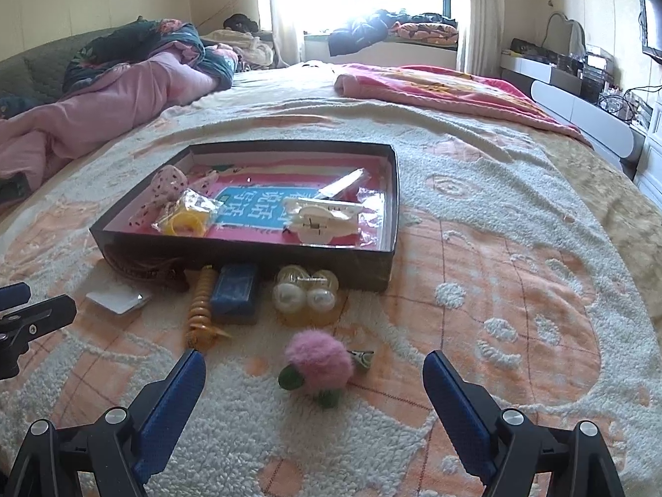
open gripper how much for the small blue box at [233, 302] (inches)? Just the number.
1.3
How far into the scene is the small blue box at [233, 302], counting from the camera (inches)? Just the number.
7.9
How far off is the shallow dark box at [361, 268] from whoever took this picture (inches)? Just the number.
8.4
